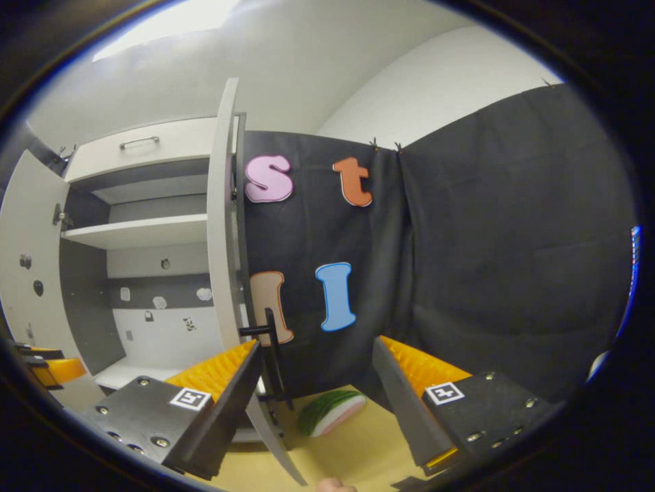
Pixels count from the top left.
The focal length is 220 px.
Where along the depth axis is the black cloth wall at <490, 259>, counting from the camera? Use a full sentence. The depth of the black cloth wall at <490, 259> is 684 mm.
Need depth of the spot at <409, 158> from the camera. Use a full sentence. Along the camera's viewing axis, the spot at <409, 158> is 1075 mm out.
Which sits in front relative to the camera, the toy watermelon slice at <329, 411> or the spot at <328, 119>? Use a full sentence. Depth-wise, of the toy watermelon slice at <329, 411> and the spot at <328, 119>, the nearer is the toy watermelon slice at <329, 411>.
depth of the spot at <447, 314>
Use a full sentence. The distance from the camera to the spot at <447, 314> comes out to 830 mm.
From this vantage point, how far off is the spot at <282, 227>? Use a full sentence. In this image, the depth of the spot at <282, 227> is roughly 848 mm.
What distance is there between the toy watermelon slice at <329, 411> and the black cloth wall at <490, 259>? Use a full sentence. The Euclidean distance from the toy watermelon slice at <329, 411> to the black cloth wall at <490, 259> measures 871 mm.
